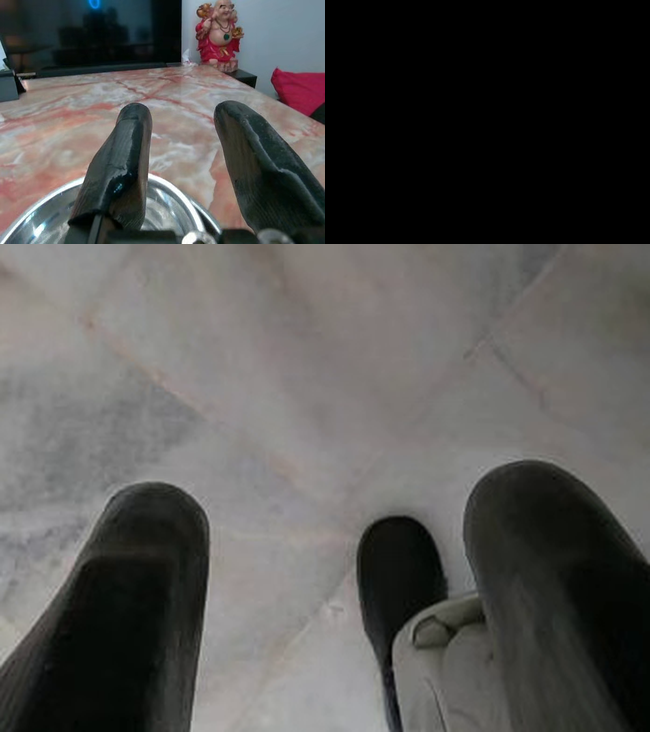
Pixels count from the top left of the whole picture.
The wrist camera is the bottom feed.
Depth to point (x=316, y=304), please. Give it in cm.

63.6 cm

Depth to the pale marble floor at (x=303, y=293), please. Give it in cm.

63.7 cm

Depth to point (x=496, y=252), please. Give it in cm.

63.1 cm

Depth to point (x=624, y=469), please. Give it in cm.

62.8 cm

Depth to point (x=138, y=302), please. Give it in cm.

64.0 cm

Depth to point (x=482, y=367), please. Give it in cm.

63.2 cm

